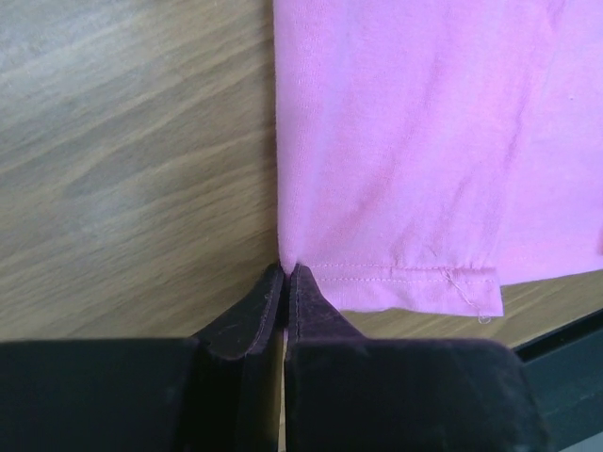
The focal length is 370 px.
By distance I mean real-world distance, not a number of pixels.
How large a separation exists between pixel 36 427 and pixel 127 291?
0.394ft

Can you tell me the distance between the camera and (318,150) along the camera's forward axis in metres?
0.129

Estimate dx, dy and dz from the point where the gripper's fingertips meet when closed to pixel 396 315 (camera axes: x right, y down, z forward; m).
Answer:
(0.050, 0.025, 0.028)

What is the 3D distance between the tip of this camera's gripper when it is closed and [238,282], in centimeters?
2.1

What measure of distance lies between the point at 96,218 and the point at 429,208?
0.124 m

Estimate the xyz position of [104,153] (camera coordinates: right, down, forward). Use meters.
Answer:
(-0.063, -0.025, 0.116)

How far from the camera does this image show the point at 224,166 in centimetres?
12.6

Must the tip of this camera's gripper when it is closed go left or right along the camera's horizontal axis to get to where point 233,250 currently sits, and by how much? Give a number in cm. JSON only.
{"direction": "left", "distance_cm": 2.1}

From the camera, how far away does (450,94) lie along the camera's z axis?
131 millimetres

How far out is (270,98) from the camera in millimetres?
119

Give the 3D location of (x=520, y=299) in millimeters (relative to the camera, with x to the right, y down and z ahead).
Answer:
(114, 36, 193)

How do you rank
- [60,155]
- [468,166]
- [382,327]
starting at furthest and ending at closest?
[382,327] → [468,166] → [60,155]

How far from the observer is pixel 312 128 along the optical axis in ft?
0.409

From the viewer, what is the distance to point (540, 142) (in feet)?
0.484

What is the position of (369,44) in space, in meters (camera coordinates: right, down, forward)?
(0.021, -0.060, 0.118)

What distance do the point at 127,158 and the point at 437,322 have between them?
0.158 meters

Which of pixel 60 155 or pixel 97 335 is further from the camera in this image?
pixel 97 335

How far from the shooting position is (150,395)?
31 mm

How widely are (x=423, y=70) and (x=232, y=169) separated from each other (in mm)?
74

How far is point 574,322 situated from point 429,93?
6.96 inches

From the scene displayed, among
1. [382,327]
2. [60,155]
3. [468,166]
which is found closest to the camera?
[60,155]

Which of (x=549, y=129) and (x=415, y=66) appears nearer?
(x=415, y=66)

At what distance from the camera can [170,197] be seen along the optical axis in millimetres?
127

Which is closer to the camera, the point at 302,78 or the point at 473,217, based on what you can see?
the point at 302,78

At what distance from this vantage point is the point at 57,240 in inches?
4.92

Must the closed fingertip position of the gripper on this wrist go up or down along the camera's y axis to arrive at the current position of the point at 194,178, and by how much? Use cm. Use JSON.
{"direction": "up", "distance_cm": 3.4}

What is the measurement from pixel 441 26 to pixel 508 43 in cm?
2.8
